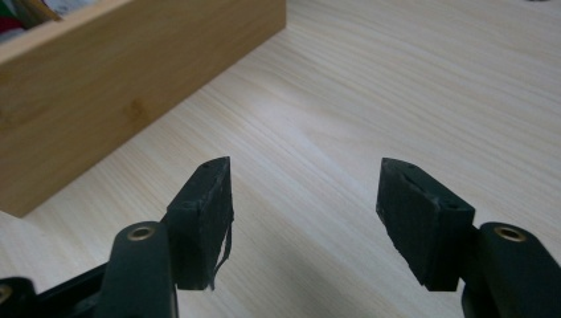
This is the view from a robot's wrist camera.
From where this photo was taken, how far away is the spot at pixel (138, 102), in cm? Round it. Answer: Roughly 18 centimetres.
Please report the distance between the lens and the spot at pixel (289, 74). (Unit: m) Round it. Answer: Roughly 0.22 metres.
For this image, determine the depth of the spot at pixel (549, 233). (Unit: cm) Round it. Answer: Roughly 15 centimetres.
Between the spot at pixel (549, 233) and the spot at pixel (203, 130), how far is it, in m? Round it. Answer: Roughly 0.20 metres.
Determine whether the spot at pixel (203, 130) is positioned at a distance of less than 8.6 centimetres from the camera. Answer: No.
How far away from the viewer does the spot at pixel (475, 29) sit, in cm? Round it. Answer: Roughly 24 centimetres.
